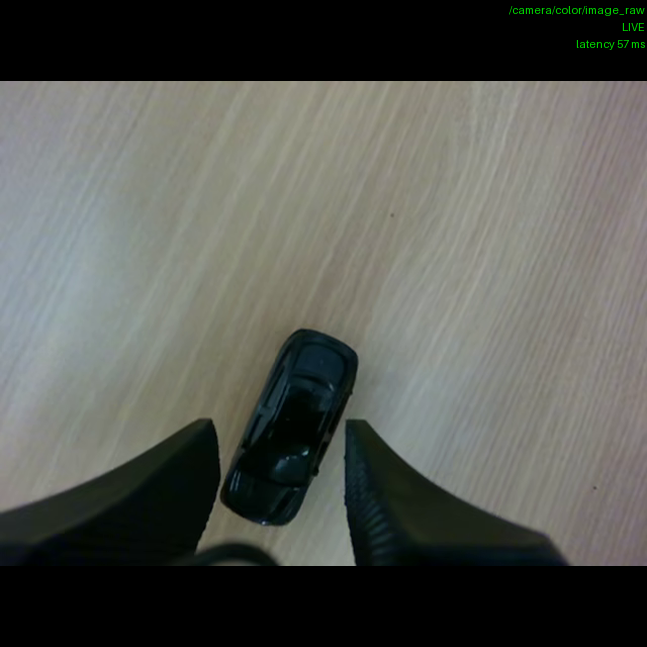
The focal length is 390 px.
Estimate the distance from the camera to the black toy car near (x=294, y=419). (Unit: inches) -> 5.0 inches
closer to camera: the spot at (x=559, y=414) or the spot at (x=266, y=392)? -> the spot at (x=266, y=392)
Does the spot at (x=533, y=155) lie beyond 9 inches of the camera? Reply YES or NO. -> NO
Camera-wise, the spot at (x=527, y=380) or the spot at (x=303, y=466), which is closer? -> the spot at (x=303, y=466)
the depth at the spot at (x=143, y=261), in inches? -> 5.5 inches
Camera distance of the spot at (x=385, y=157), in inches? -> 6.0 inches
